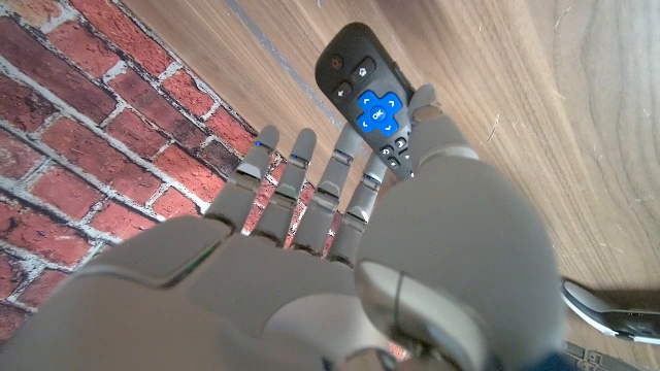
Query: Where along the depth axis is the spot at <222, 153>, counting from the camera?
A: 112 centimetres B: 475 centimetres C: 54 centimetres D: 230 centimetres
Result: C
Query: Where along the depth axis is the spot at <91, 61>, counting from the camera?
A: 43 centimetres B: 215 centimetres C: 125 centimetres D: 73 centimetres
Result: A
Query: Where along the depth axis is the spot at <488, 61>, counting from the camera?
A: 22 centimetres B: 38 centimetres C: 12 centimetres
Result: A
